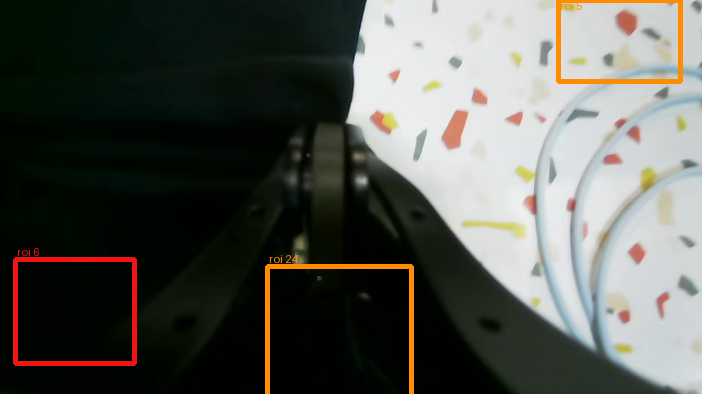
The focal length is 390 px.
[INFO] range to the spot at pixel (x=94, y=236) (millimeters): 147
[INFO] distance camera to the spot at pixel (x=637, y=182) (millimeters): 187
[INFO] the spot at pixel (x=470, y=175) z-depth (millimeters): 178
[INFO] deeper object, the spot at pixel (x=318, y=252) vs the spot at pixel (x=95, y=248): spot at pixel (x=95, y=248)
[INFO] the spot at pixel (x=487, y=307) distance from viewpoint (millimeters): 61
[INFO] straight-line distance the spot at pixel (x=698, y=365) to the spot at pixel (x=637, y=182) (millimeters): 83
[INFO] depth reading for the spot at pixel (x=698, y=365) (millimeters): 174
